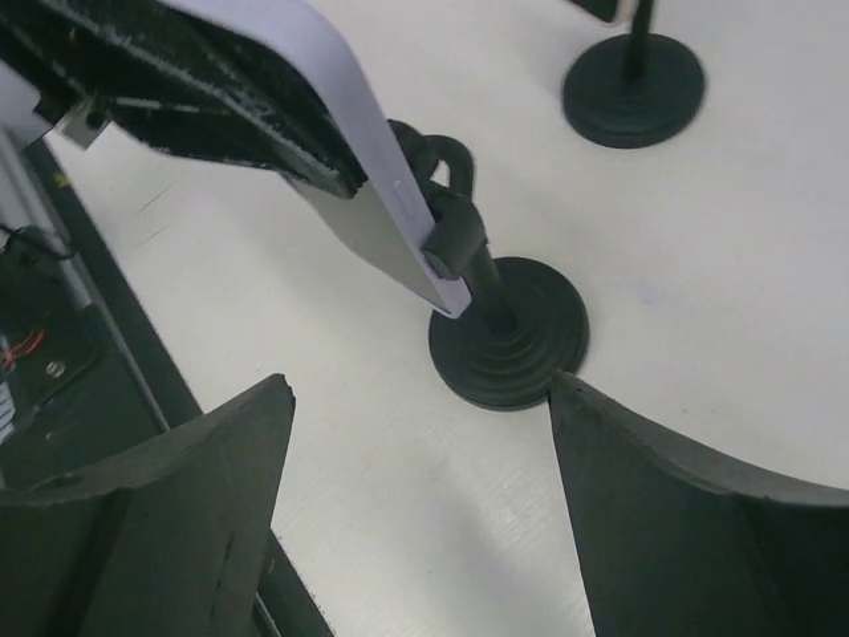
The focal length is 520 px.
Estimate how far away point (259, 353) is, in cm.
41.6
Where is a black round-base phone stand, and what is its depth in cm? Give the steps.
Pixel: (634, 89)
Endpoints: (585, 136), (683, 45)
Span in the image = sqrt((683 - 585)^2 + (136 - 45)^2) = 134 px
Physical span: about 11.1 cm
Depth = focal length * physical span / span in the image = 520 * 11.1 / 134 = 43.1 cm
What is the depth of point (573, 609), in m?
0.30
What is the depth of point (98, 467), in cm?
8.4
